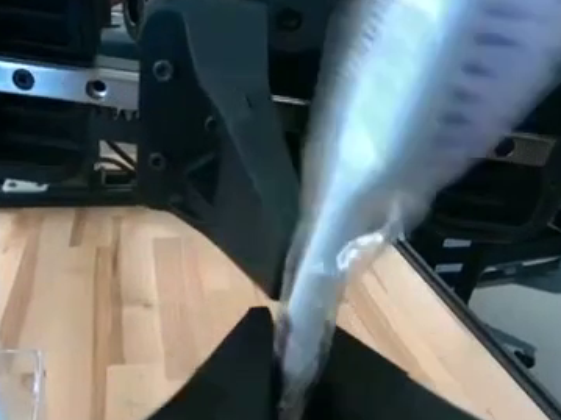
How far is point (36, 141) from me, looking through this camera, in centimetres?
15.8

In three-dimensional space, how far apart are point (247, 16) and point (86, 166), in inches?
2.8

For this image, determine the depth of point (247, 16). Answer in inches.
5.4

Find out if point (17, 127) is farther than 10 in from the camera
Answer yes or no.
no

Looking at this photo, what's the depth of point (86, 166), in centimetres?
16.3

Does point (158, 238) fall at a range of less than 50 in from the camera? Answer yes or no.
yes

